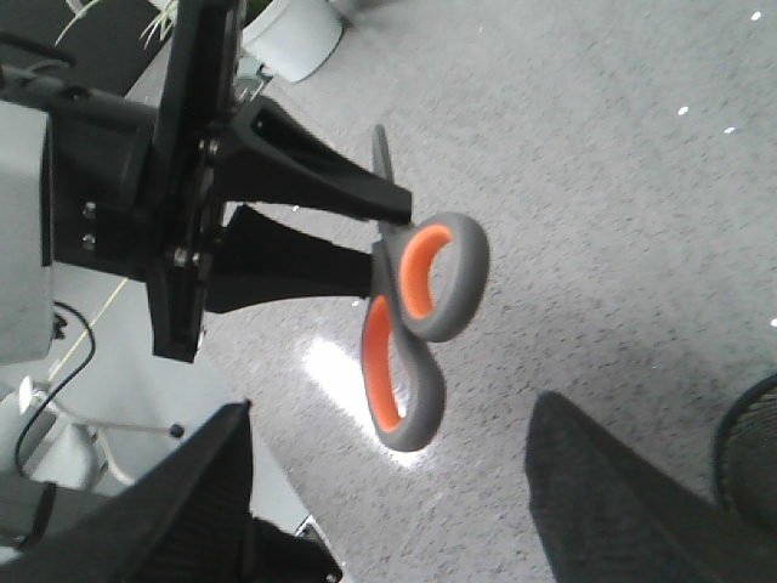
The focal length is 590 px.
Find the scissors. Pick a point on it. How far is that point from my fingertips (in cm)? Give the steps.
Where the fingertips would meet: at (396, 440), depth ≈ 11.7 cm
Scissors: at (403, 310), depth ≈ 18.8 cm
Ahead = object depth - fingertip depth = 18.8 - 11.7 = 7.1 cm
Right of the fingertips ≈ 0.3 cm
Down from the fingertips ≈ -2.2 cm
Distance = sqrt(ahead^2 + right^2 + down^2) = sqrt(7.1^2 + 0.3^2 + (-2.2)^2) = 7.4 cm
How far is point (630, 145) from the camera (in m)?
0.47
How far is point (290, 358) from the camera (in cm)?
62.2
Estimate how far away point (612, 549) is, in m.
0.08
